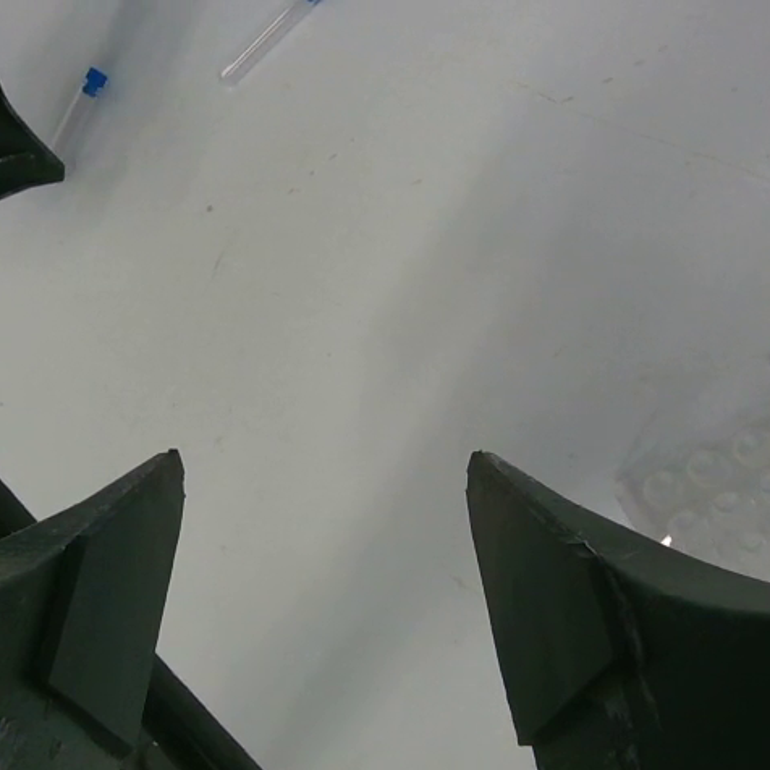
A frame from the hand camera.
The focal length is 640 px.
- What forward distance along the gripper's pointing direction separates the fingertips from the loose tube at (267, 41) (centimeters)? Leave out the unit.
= 33.1
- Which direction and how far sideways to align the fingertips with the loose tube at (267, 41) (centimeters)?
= left 3.7
